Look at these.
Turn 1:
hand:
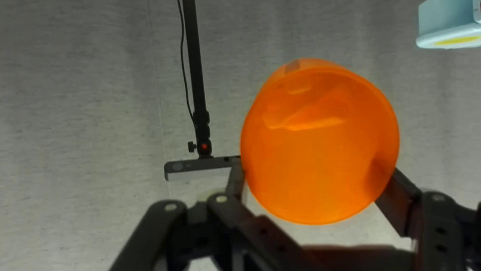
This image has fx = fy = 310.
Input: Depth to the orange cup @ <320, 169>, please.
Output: Roughly 6.4 inches from the viewpoint.
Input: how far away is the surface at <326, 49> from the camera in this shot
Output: About 42.0 inches from the camera.
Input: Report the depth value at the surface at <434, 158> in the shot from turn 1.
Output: Somewhere near 43.9 inches.
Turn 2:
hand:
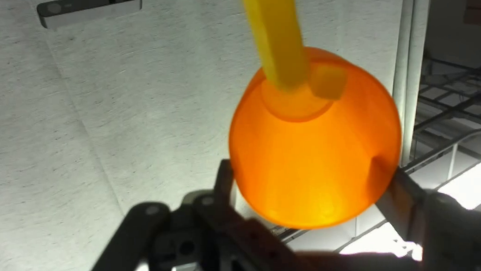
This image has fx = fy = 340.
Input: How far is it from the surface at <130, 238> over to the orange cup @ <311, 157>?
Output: Around 3.4 inches, point to point.
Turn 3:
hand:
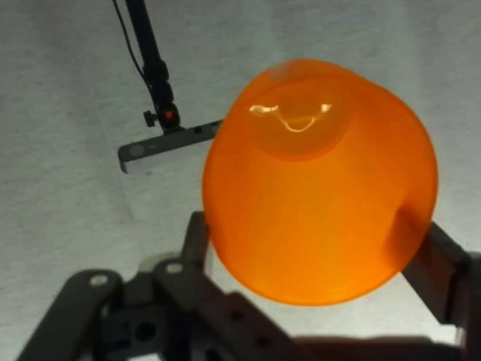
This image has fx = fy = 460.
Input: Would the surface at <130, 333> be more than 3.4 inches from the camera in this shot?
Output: Yes.
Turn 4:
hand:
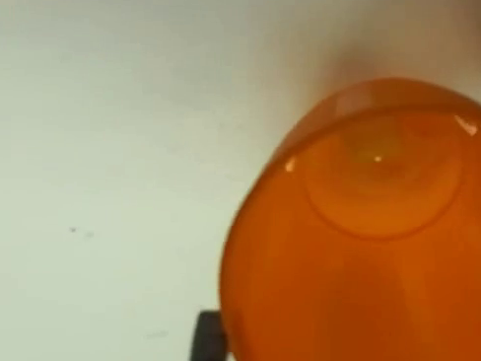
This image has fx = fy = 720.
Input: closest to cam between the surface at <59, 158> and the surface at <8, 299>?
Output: the surface at <59, 158>
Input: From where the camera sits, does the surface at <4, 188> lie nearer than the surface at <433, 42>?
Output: No.
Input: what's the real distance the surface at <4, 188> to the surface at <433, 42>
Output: My estimate is 5.7 inches.
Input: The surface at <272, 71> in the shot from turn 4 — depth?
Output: The depth is 8.4 inches.
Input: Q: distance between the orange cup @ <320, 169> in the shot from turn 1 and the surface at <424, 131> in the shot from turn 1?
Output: I get 44.5 inches.
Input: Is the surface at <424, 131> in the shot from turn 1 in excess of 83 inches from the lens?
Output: No.
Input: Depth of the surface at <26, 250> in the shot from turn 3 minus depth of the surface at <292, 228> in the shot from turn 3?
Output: The surface at <26, 250> in the shot from turn 3 is farther by 34.4 inches.
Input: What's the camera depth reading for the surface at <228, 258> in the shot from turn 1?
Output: About 4.4 inches.
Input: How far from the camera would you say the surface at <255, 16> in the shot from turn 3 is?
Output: 38.0 inches, roughly.
